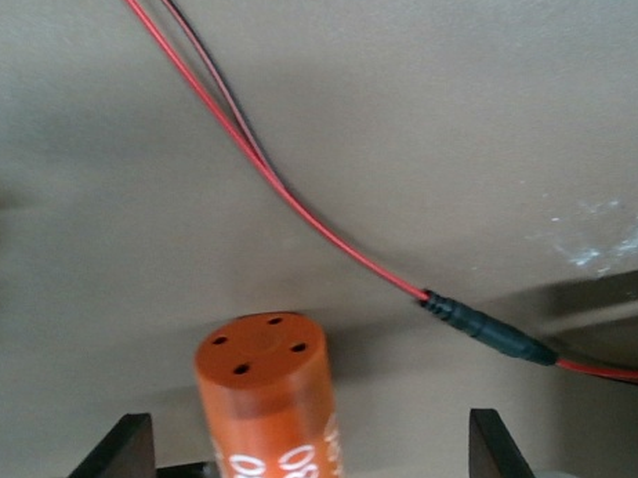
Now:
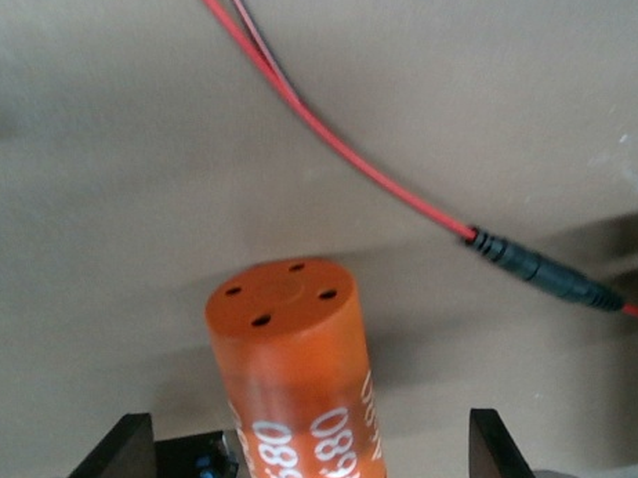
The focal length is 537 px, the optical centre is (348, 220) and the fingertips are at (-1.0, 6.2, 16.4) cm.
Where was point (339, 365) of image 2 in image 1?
[307, 408]
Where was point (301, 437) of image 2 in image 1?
[273, 469]
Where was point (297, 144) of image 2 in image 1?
[278, 217]
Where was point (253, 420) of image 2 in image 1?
[231, 454]
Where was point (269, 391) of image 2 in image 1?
[247, 429]
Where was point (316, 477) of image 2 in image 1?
out of view
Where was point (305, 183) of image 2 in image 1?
[284, 249]
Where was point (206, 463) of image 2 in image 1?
out of view
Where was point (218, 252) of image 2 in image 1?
[208, 305]
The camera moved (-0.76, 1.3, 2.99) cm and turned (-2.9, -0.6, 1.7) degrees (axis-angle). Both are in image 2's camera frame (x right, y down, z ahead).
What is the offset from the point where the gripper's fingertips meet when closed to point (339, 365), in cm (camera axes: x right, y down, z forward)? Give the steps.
Same point in image 1: (307, 408)
Lens distortion: small
Corrected for the turn = (307, 408) rotated by (2.9, 0.6, -1.7) degrees = (318, 379)
Parallax in x = 318 − 339 = -21 px
Pixels from centre = 318 − 348 = -30 px
Depth = (focal length × move right − pixels from centre × move ahead) ÷ parallax = (537 × (-0.76) − (-30) × 2.99) ÷ (-21) = (-408.12 − (-89.7)) ÷ (-21) = -318.42 ÷ (-21) = 15.2 cm
Right of the camera = (x − centre x) × depth ÷ focal length = (339 − 348) × 15.2 ÷ 537 = -0.3 cm
Down from the camera = (y − centre y) × depth ÷ focal length = (365 − 220) × 15.2 ÷ 537 = 4.1 cm
Offset = (right, down, depth) − fingertips = (-0.3, 4.1, 15.2) − (-1.0, 6.2, 16.4) = (0.7, -2.1, -1.2) cm
Between the fingers? no
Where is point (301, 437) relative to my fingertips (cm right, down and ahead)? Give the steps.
Same point in image 1: (273, 469)
Lens distortion: small
Corrected for the turn = (273, 469) rotated by (2.9, 0.6, -1.7) degrees = (287, 438)
Parallax in x = 287 − 301 = -14 px
Pixels from centre = 287 − 348 = -61 px
Depth = (focal length × move right − pixels from centre × move ahead) ÷ parallax = (537 × (-0.76) − (-61) × 2.99) ÷ (-14) = (-408.12 − (-182.39)) ÷ (-14) = -225.73 ÷ (-14) = 16.1 cm
Right of the camera = (x − centre x) × depth ÷ focal length = (301 − 348) × 16.1 ÷ 537 = -1.4 cm
Down from the camera = (y − centre y) × depth ÷ focal length = (437 − 220) × 16.1 ÷ 537 = 6.5 cm
Offset = (right, down, depth) − fingertips = (-1.4, 6.5, 16.1) − (-1.0, 6.2, 16.4) = (-0.4, 0.3, -0.3) cm
Between the fingers? yes
